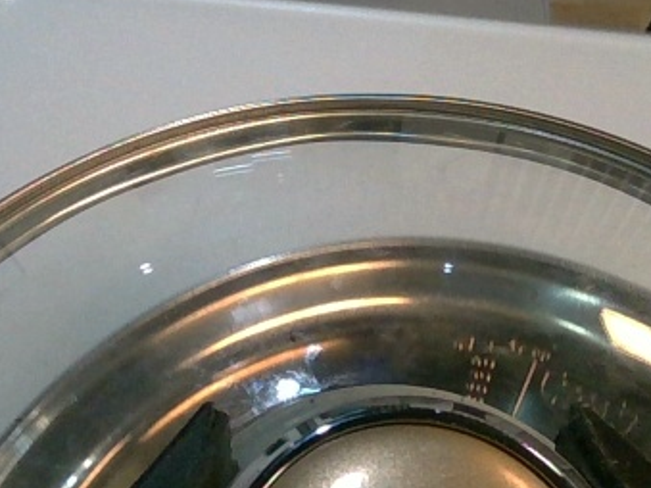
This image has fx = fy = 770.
**Which has more distance from the camera: point 523,118 or point 313,62?**
point 313,62

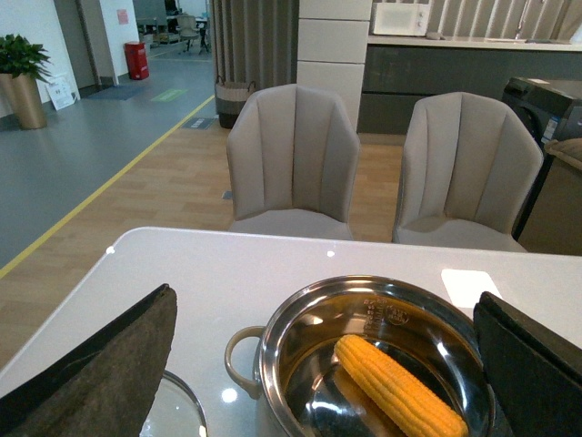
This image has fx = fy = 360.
**Which has more distance from the camera: point 334,133 or point 226,411?**
point 334,133

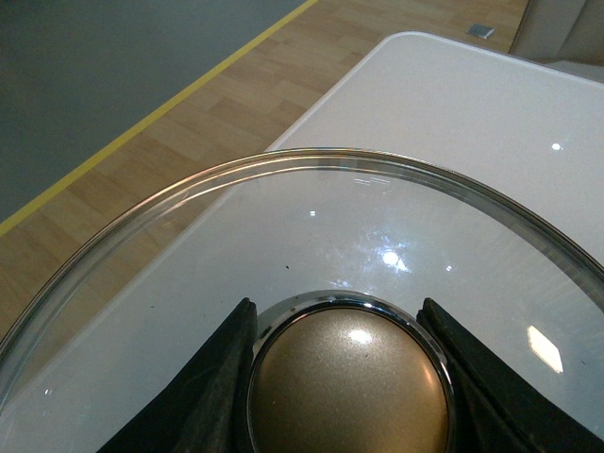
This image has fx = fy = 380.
**Which has more distance from the camera: point 507,253 or point 50,249?**
point 50,249

